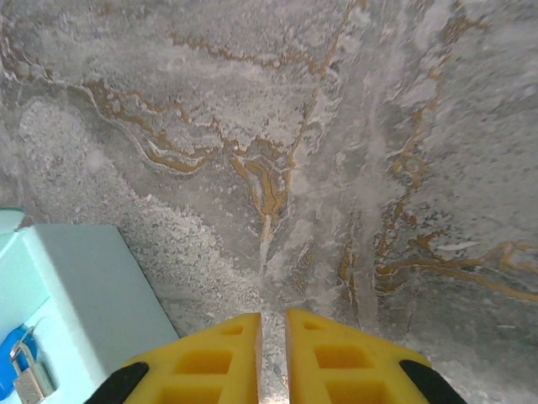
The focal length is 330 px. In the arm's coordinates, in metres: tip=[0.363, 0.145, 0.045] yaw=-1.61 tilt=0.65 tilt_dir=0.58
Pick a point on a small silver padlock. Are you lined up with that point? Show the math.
Small silver padlock: at (32, 383)
Spot straight below the gripper: (304, 304)
Offset right in the picture ≈ -0.143 m
Offset up in the picture ≈ -0.050 m
Picture right, in the arm's axes = (cos(yaw), sin(yaw)) = (cos(-1.61), sin(-1.61)) = (-0.039, -0.999)
Picture up, in the arm's axes = (-sin(yaw), cos(yaw)) = (0.999, -0.039)
Move = offset right × picture right + offset up × picture up = -0.143 × (-0.039, -0.999) + (-0.050) × (0.999, -0.039) = (-0.044, 0.145) m
New position = tip + move = (0.363, 0.145) + (-0.044, 0.145) = (0.319, 0.290) m
Length of the move = √((-0.044)² + 0.145²) = 0.152 m
Lined up (within 0.02 m)? 0.152 ≥ 0.02, so no
